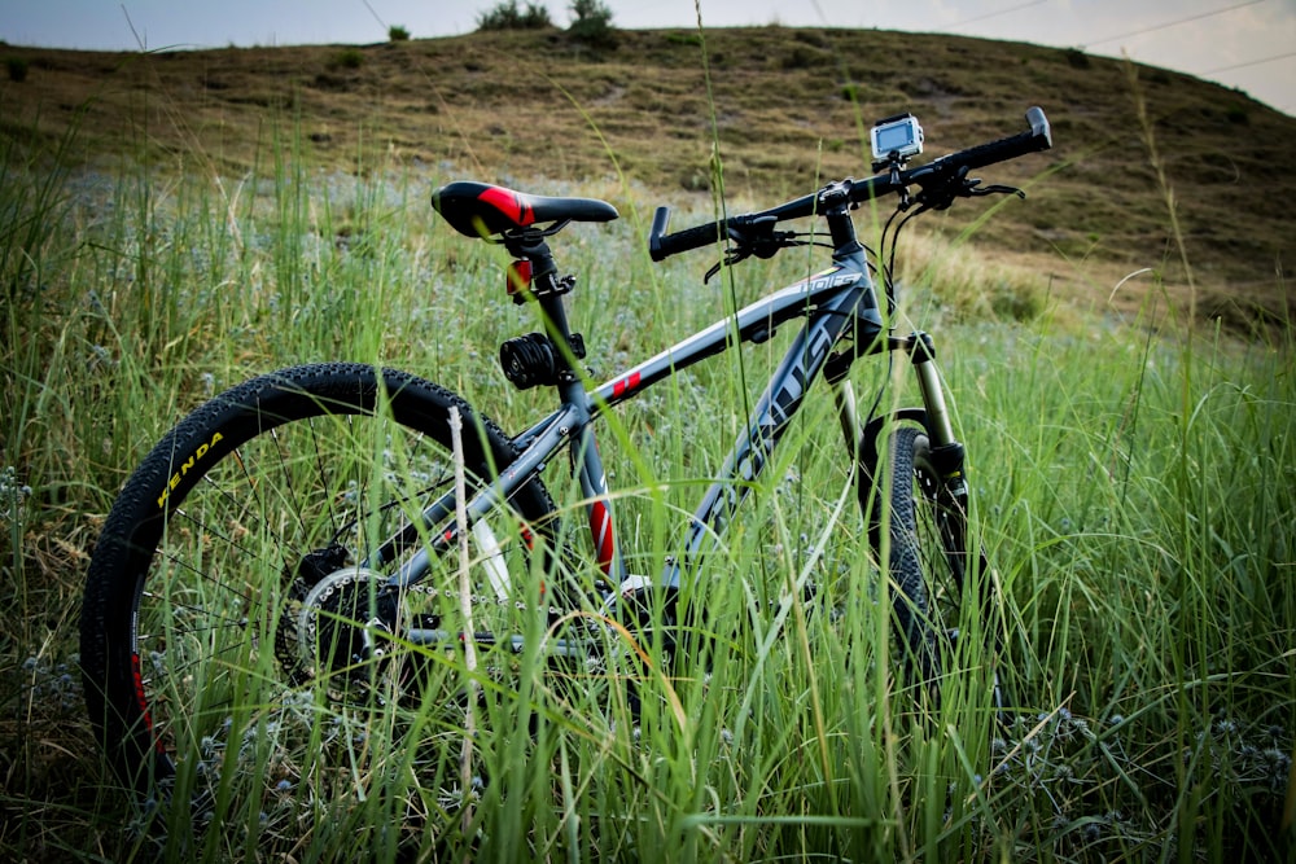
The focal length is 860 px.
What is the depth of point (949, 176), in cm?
133.6
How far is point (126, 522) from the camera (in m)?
0.986
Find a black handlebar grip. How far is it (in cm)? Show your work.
Pixel: (1010, 144)
Endpoints: (955, 163), (1050, 128)
Apparent size = sqrt((1050 - 955)^2 + (163 - 128)^2) = 101 px
True size ≈ 14.8 cm
Depth = focal length * true size / apparent size = 860 * 14.8 / 101 = 126.0 cm
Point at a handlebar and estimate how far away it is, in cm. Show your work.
Pixel: (854, 189)
Endpoints: (648, 248), (1049, 135)
Apparent size = sqrt((1049 - 648)^2 + (248 - 135)^2) = 417 px
True size ≈ 64.4 cm
Depth = focal length * true size / apparent size = 860 * 64.4 / 417 = 132.8 cm
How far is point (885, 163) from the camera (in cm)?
136.8
